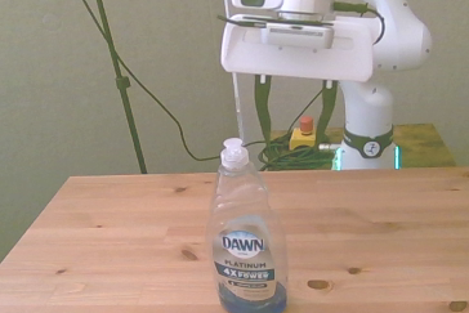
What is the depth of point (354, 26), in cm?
62.6
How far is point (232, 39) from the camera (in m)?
0.636
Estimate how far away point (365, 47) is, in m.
0.634
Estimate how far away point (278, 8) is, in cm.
60.5
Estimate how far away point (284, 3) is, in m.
0.600
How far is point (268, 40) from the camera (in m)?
0.639
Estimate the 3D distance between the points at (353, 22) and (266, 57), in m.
0.117
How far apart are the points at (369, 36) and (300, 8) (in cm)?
9.4
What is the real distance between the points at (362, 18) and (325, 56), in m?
0.063
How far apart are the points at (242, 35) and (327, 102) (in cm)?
13.8
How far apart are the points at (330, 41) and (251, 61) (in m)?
0.103
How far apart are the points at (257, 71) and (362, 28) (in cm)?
14.3
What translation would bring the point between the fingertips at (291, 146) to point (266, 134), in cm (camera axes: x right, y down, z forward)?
-3.5, -1.4, -1.5
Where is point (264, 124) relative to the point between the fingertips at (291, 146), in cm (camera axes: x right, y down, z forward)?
-3.6, -2.7, -2.0
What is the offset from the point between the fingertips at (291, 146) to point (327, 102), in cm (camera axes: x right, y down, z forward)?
4.8, -5.4, -3.4
